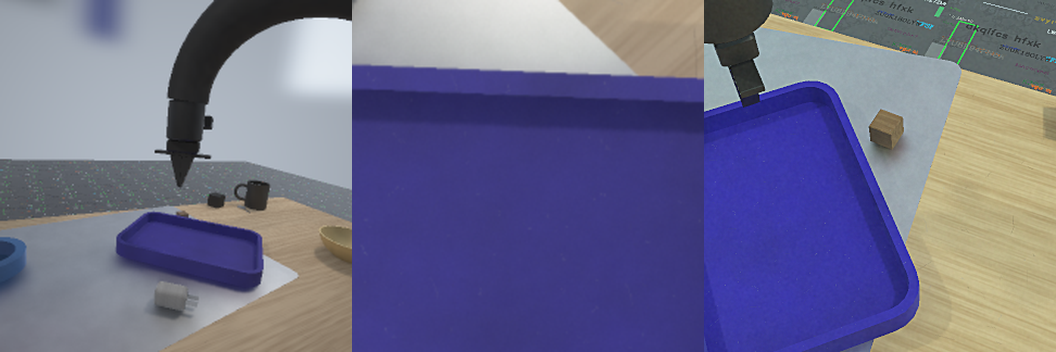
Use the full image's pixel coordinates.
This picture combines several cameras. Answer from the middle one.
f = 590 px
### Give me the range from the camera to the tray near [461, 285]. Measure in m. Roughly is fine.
0.23

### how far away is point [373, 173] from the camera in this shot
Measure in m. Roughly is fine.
0.22

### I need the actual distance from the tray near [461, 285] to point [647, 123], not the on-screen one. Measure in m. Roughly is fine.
0.09

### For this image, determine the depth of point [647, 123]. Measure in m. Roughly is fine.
0.24

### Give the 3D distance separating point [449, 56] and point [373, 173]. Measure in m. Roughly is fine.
0.05

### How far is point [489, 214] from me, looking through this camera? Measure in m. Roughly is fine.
0.23

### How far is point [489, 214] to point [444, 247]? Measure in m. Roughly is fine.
0.02

